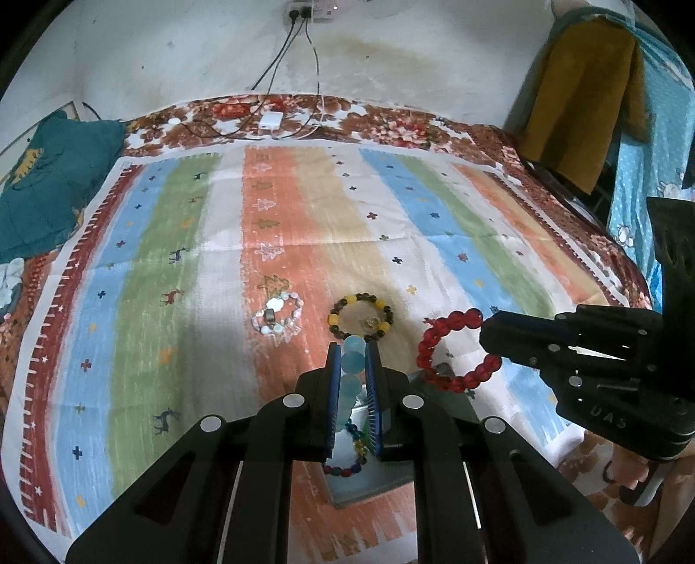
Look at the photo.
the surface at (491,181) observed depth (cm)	81.5
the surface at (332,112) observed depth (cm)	80.0
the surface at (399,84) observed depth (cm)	85.9
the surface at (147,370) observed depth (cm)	21.9
